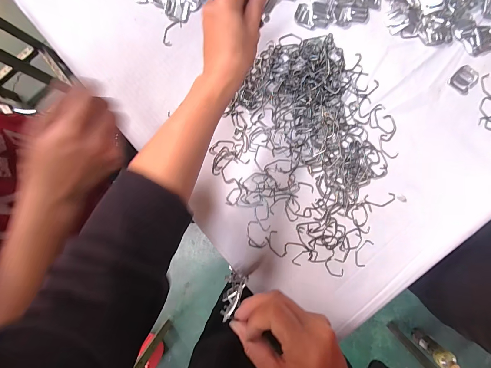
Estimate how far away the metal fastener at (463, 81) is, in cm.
39.0
